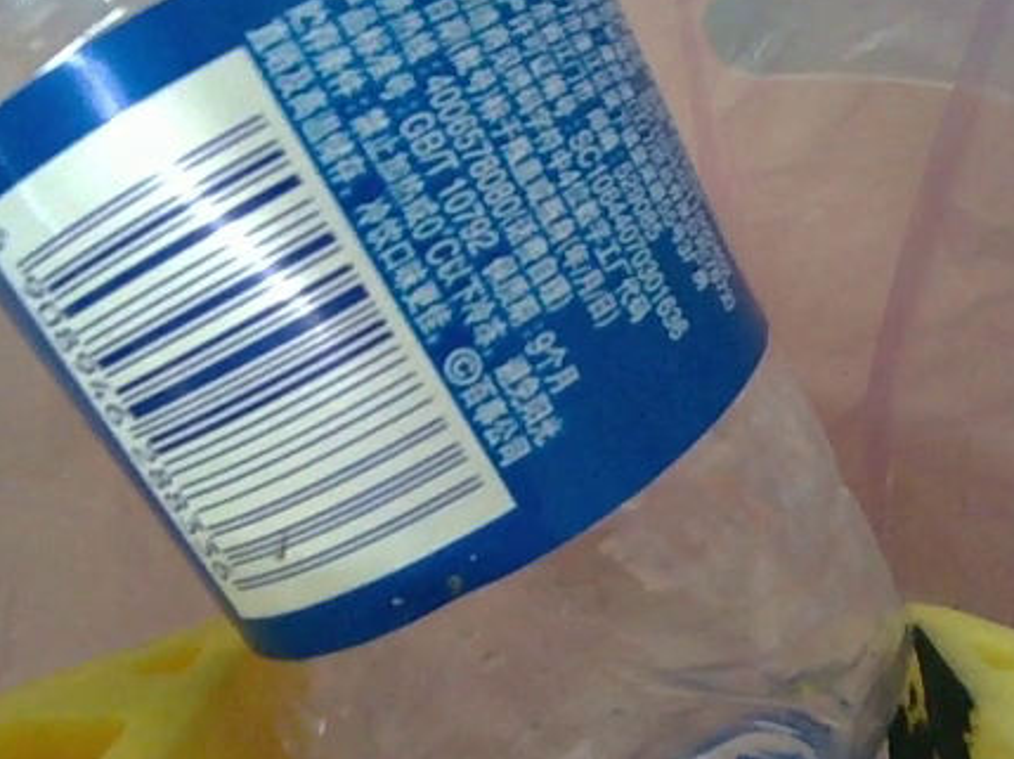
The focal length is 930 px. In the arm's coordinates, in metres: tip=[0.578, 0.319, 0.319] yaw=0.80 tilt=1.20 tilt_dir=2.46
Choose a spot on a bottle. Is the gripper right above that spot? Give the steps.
Bottle: pixel (419, 284)
Spot straight below the gripper: (587, 661)
Error right in the image ≈ -0.001 m
Error up in the image ≈ 0.010 m
Image right, in the arm's axes = (cos(yaw), sin(yaw)) = (cos(0.80), sin(0.80)) = (0.697, 0.717)
Image up, in the arm's axes = (-sin(yaw), cos(yaw)) = (-0.717, 0.697)
Move = error right × image right + error up × image up = -0.001 × (0.697, 0.717) + 0.010 × (-0.717, 0.697) = (-0.008, 0.006) m
Target = tip + move = (0.578, 0.319) + (-0.008, 0.006) = (0.570, 0.325) m
Distance to move = √((-0.008)² + 0.006²) = 0.010 m
Lined up (within 0.02 m)? 0.010 < 0.02, so yes
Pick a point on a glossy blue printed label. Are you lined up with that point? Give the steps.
Glossy blue printed label: pixel (537, 95)
Spot straight below the gripper: (587, 661)
Error right in the image ≈ 0.009 m (measured parallel to the ground, though from here the point appears left of the landing spot)
Error up in the image ≈ 0.023 m
Image right, in the arm's axes = (cos(yaw), sin(yaw)) = (cos(0.80), sin(0.80)) = (0.697, 0.717)
Image up, in the arm's axes = (-sin(yaw), cos(yaw)) = (-0.717, 0.697)
Move = error right × image right + error up × image up = 0.009 × (0.697, 0.717) + 0.023 × (-0.717, 0.697) = (-0.010, 0.022) m
Target = tip + move = (0.578, 0.319) + (-0.010, 0.022) = (0.568, 0.341) m
Distance to move = √((-0.010)² + 0.022²) = 0.024 m
Lined up (within 0.02 m)? 0.024 ≥ 0.02, so no
